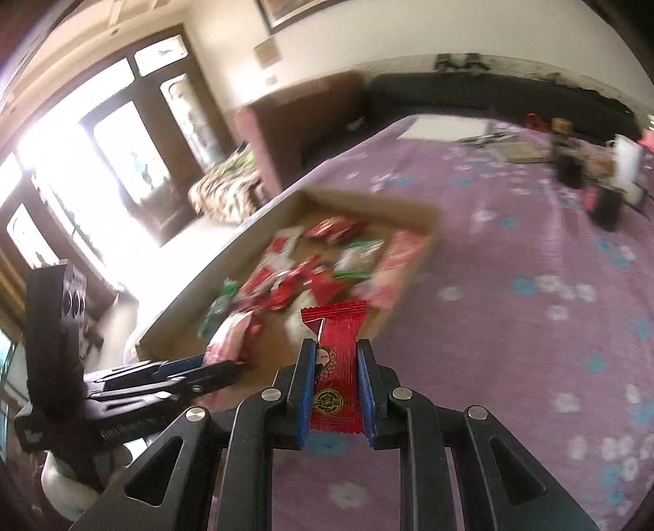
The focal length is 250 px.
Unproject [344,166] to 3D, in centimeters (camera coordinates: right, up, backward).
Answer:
(1.9, 20.7, -42.2)

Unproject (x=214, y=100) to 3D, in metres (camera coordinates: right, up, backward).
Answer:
(-1.530, 2.312, -2.338)

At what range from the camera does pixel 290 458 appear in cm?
14.5

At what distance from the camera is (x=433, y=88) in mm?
1071

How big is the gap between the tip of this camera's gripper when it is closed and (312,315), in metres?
0.02

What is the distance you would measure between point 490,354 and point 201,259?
213.2 cm

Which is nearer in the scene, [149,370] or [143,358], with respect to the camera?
[149,370]

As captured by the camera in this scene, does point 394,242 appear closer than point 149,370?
No

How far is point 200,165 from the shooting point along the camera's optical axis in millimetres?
2606

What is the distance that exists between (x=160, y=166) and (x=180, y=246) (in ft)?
3.56

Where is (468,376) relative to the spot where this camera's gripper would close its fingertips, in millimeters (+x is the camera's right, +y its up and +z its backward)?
(95, -31, -23)

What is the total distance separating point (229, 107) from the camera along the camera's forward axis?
7.909ft

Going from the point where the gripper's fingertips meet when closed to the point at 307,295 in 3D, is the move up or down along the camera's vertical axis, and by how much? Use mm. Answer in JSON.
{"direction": "up", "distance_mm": 24}

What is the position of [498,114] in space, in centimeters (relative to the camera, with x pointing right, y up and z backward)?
(88.5, 89.4, -91.2)

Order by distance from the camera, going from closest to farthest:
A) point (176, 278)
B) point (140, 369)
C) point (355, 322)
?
point (355, 322) → point (140, 369) → point (176, 278)

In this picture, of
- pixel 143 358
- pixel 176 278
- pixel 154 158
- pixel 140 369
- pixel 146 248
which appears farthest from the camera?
pixel 146 248

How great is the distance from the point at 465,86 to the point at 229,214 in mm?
1984

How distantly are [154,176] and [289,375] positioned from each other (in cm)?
322.4

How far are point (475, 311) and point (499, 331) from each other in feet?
0.09

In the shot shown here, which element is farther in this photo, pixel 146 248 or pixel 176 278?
pixel 146 248

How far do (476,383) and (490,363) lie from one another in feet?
0.06

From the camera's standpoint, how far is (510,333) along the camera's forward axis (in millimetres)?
160

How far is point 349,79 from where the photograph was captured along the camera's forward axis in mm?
1343

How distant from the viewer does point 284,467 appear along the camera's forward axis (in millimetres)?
140

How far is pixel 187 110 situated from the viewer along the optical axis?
7.093 feet

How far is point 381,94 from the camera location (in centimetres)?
130.0

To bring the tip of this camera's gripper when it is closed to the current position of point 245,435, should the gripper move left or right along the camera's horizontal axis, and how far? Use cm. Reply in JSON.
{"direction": "left", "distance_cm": 2.5}
